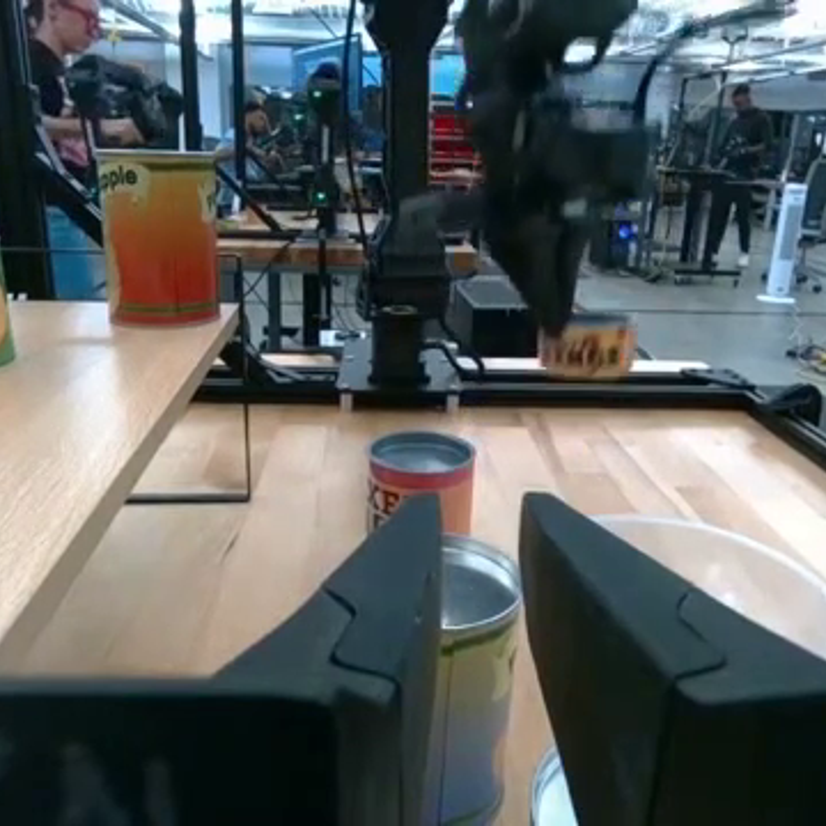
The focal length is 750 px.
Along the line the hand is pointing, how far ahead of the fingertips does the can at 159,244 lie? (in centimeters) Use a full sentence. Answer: The axial distance from the jaws to the can at 159,244 is 33.9 cm.
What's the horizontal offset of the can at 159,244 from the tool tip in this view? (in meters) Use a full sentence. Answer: With respect to the gripper tips, the lateral displacement of the can at 159,244 is 0.159 m to the left.
